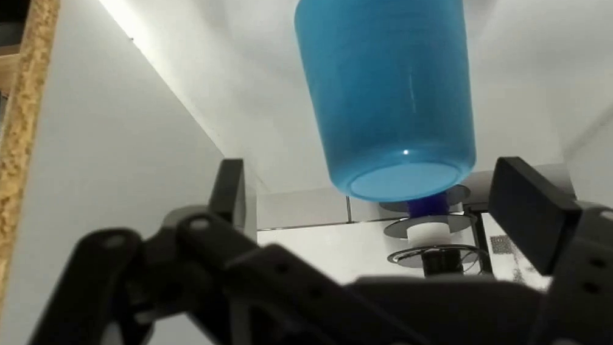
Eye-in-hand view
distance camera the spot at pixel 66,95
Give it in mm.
Around 169 mm.
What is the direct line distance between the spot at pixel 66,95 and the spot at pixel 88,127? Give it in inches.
Around 0.7 in.
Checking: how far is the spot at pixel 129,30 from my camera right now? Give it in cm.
Around 21.1 cm.
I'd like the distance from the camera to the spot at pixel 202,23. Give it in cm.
Around 20.8 cm.
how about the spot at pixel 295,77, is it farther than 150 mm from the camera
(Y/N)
Y.
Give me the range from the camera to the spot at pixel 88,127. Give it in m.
Around 0.181 m.
